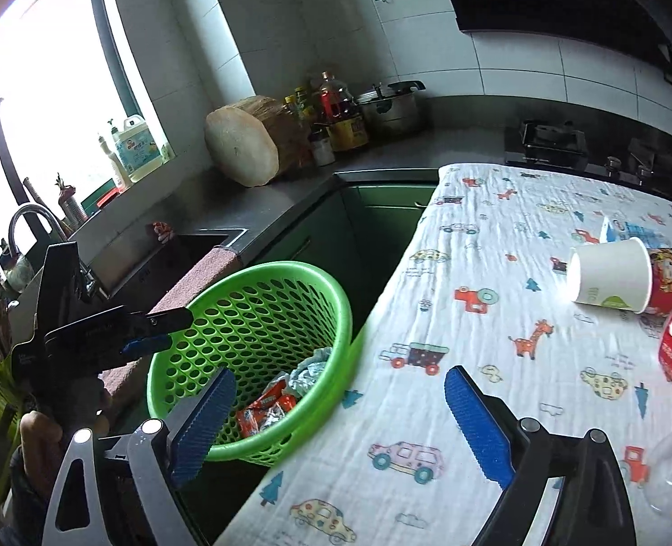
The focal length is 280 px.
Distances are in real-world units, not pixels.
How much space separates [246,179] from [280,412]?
0.759 metres

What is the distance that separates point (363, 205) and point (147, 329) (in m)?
0.662

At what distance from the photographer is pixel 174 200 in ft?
2.732

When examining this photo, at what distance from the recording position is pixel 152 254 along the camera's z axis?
73.3cm

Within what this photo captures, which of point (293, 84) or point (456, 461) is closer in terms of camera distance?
point (456, 461)

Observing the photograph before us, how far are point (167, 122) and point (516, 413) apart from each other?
3.785 feet

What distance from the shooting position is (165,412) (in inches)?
9.43

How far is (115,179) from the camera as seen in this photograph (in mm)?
680

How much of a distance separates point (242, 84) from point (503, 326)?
3.279 feet

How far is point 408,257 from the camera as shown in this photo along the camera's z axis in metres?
0.327

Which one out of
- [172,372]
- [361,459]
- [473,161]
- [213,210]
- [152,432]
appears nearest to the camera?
[152,432]

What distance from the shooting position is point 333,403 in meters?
0.207

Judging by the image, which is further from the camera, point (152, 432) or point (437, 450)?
point (437, 450)

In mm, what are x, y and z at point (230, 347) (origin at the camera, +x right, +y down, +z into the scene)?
(-169, 117, 411)

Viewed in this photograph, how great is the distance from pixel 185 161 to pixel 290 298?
2.621ft

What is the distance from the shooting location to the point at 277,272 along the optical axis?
375 mm

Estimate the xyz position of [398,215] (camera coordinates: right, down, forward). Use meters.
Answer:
(0.163, -0.153, 0.706)

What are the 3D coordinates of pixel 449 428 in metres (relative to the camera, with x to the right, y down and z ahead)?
(0.081, 0.109, 0.162)

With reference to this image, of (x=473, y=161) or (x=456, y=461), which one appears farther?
(x=473, y=161)

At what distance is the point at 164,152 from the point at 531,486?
1130 millimetres

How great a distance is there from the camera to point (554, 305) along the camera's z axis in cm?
20.4

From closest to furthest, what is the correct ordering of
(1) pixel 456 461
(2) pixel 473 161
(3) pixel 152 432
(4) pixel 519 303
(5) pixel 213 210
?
(3) pixel 152 432, (1) pixel 456 461, (4) pixel 519 303, (2) pixel 473 161, (5) pixel 213 210

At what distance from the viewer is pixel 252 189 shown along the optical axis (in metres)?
0.852
